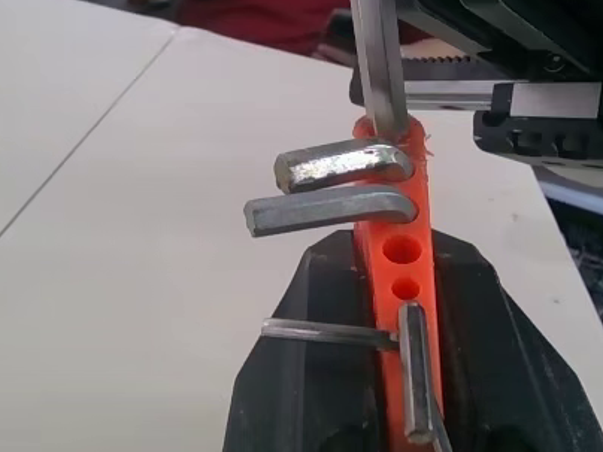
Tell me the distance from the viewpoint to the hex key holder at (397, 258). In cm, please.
about 7.3 centimetres
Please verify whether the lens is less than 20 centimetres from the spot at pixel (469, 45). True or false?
true
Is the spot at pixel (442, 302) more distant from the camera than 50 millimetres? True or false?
true
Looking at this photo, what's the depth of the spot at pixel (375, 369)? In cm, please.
about 6.5 centimetres
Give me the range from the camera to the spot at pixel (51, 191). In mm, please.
about 375 millimetres
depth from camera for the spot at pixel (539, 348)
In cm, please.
about 6.5 centimetres
